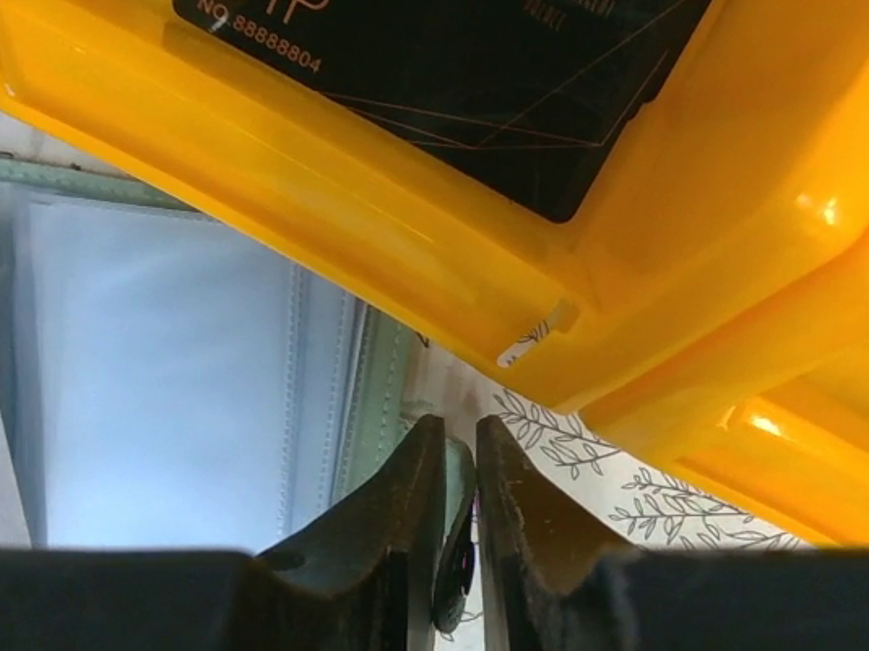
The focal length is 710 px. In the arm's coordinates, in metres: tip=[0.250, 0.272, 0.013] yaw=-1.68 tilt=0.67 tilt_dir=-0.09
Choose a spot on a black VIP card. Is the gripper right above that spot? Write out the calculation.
Black VIP card: pixel (497, 49)
Going straight down, the gripper lands at: (460, 421)
Gap right in the picture ≈ 0.008 m
Gap up in the picture ≈ 0.075 m
Picture right, in the arm's axes = (cos(yaw), sin(yaw)) = (cos(-1.68), sin(-1.68)) = (-0.109, -0.994)
Picture up, in the arm's axes = (-sin(yaw), cos(yaw)) = (0.994, -0.109)
Move = gap right * picture right + gap up * picture up = 0.008 * (-0.109, -0.994) + 0.075 * (0.994, -0.109) = (0.074, -0.016) m
Goal = tip + move = (0.250, 0.272) + (0.074, -0.016) = (0.324, 0.256) m
Length of the move = sqrt(0.074^2 + (-0.016)^2) = 0.076 m
Lined up (within 0.02 m)? 0.076 >= 0.02, so no
